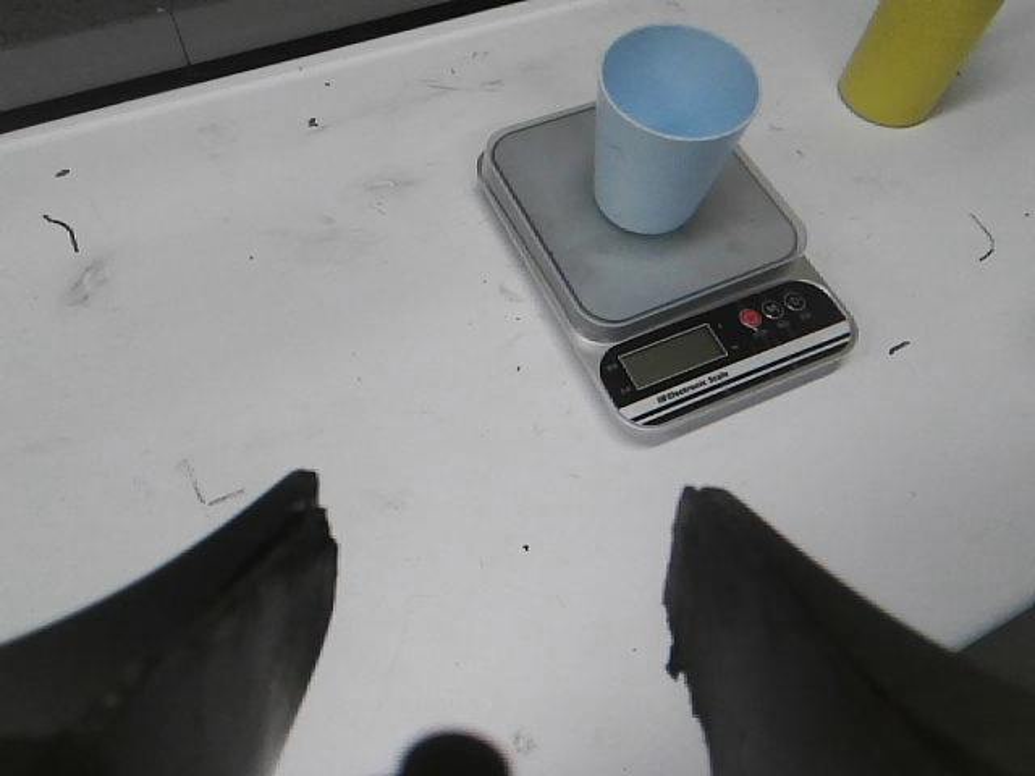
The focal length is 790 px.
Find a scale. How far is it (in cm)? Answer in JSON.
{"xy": [696, 322], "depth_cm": 41.8}
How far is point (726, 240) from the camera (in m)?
0.428
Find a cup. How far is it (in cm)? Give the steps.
Location: (676, 89)
Edges: (595, 124), (739, 134)
Apparent size = √((739 - 595)² + (134 - 124)²) = 144 px
Real size ≈ 6.6 cm
Distance = focal length × real size / apparent size = 790 × 6.6 / 144 = 36.2 cm
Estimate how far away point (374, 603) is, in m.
0.354
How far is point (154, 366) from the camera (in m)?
0.407
